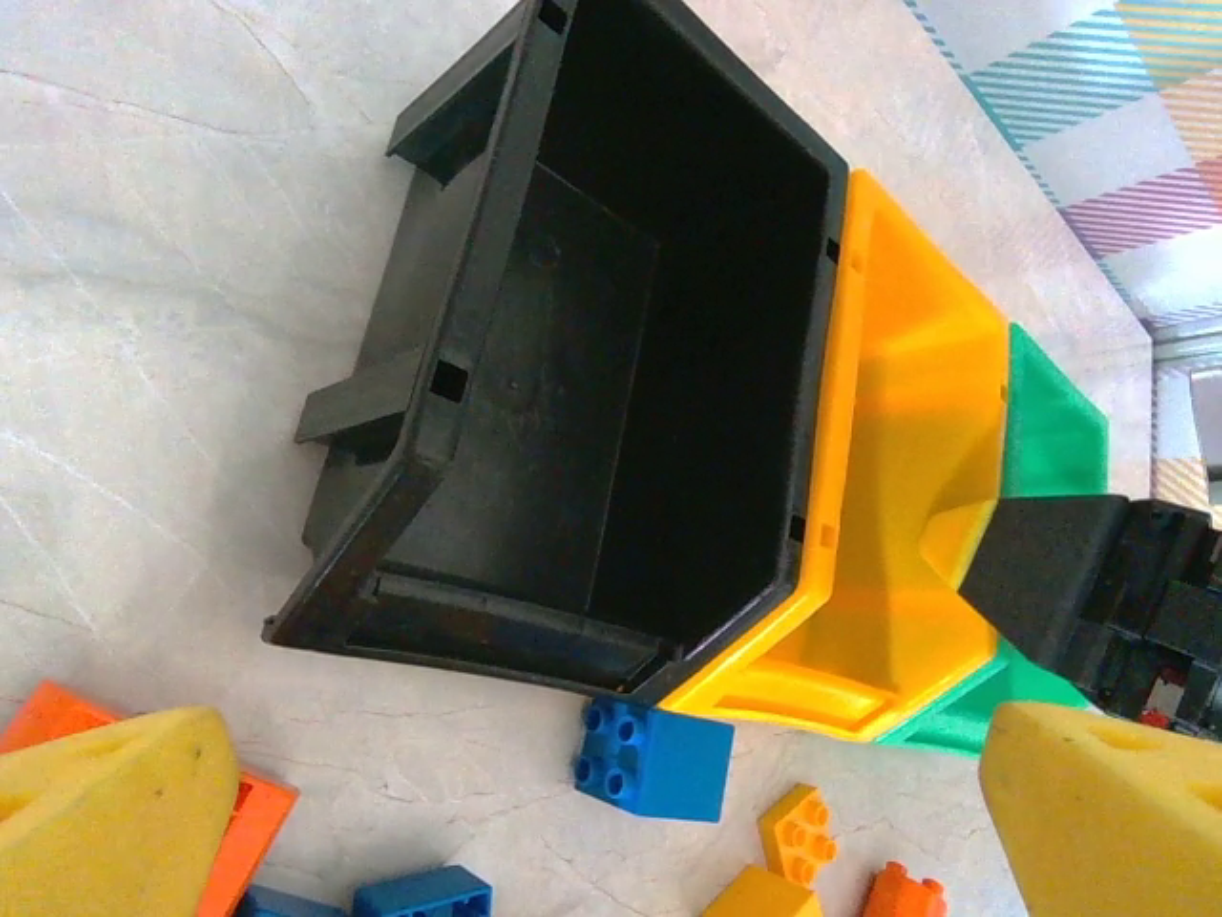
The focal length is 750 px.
Is the blue lego at column 652, row 763 thinner than 2 centimetres across? no
In camera terms, the target is the blue lego at column 652, row 763: what left/right, up/down and forward/back move should the black container at column 569, row 425 make to get there? (in centimeters) 2.6 centimetres to the right; 10.5 centimetres down; 2.6 centimetres back
